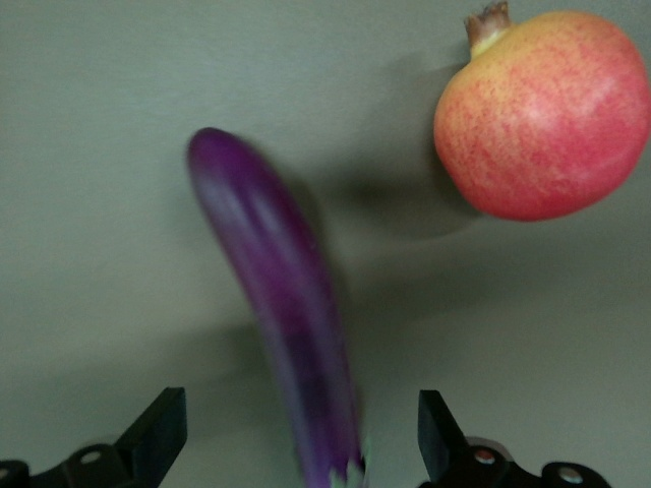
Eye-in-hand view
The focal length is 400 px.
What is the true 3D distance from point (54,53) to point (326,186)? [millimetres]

About 137 millimetres

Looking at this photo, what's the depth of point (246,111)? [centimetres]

About 18.9 centimetres

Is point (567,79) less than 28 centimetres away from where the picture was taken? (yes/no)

Yes

